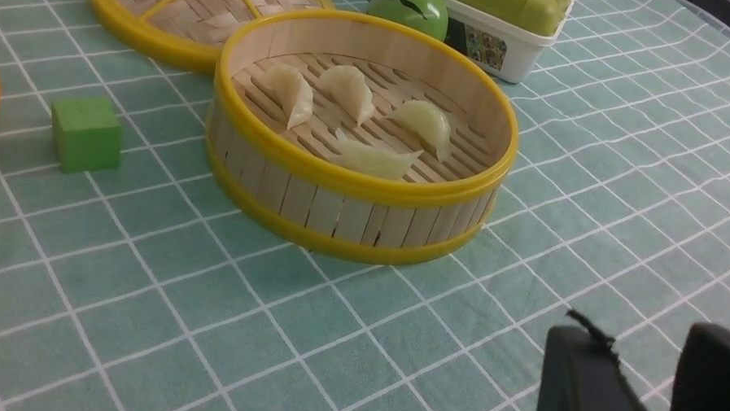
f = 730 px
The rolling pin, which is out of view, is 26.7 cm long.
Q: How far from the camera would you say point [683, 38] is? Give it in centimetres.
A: 106.8
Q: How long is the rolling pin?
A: 26.7 cm
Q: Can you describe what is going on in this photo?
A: A round bamboo steamer holding pale dumplings sits on a green tablecloth with a grid of white lines. Around it are a green block, a round woven lid or tray, a shiny green object and a white container with something green on top. Dark gripper fingers show at the lower right edge.
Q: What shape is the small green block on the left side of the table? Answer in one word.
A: Cube
